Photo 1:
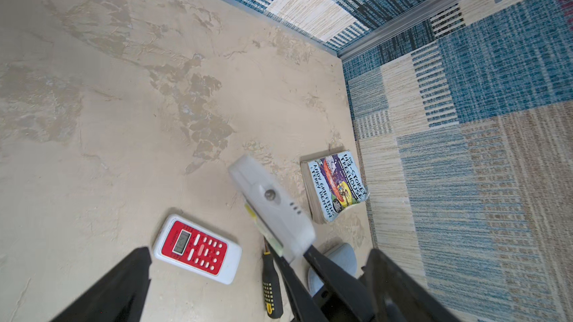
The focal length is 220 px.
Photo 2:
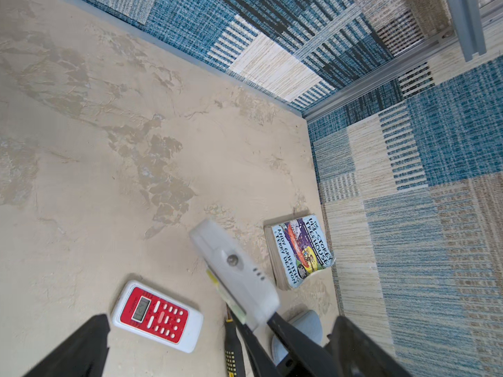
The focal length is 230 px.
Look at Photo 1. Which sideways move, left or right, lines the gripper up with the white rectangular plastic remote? left
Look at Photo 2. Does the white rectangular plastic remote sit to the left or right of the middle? left
